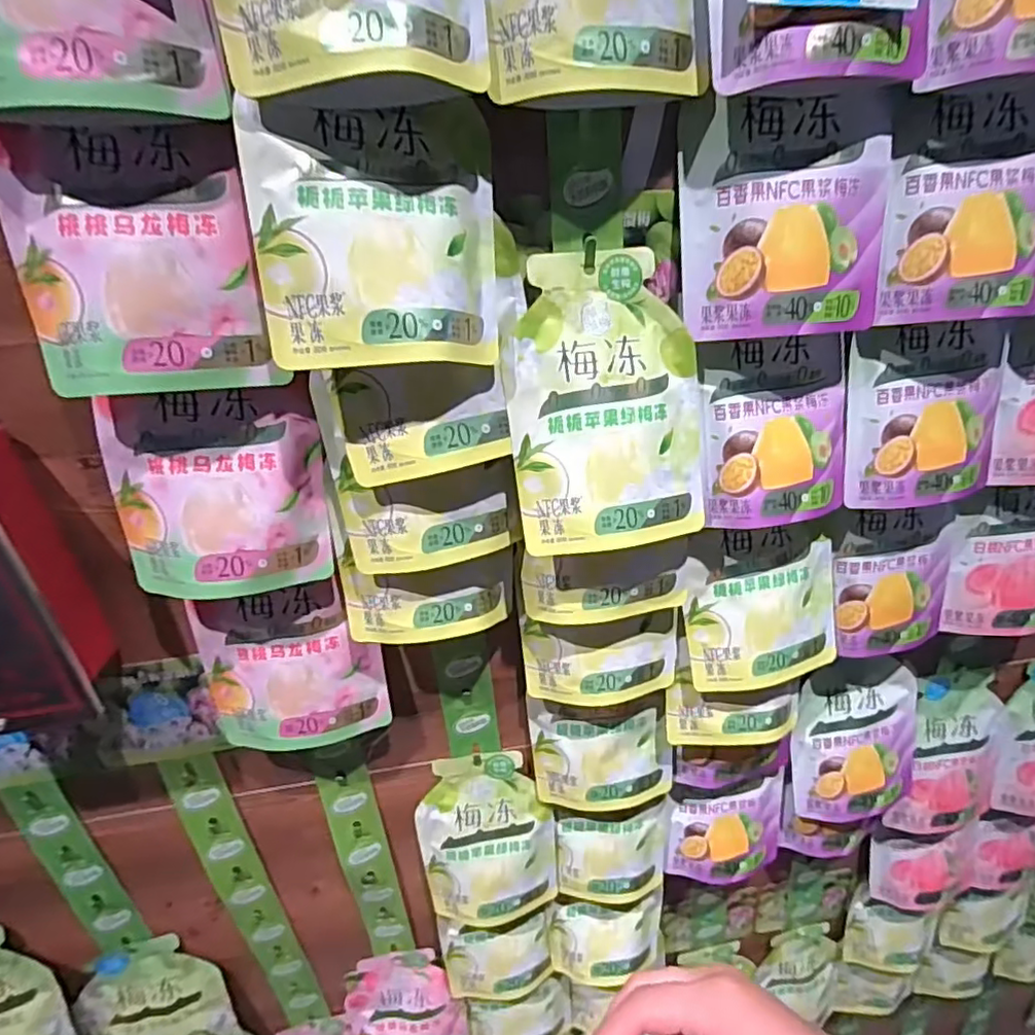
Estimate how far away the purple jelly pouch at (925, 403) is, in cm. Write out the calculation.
Opposite edges: (925, 324), (925, 507)
Real span ≈ 13.5 cm
Span in pixels = 507 − 324 = 183 px
Focal length ≈ 620 px
Depth = focal length × real span / span in pixels = 620 × 13.5 / 183 = 45.7 cm
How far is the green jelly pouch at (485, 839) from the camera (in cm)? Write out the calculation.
Opposite edges: (485, 753), (485, 928)
Real span ≈ 16.9 cm
Span in pixels = 928 − 753 = 175 px
Depth = focal length × real span / span in pixels = 620 × 16.9 / 175 = 59.9 cm
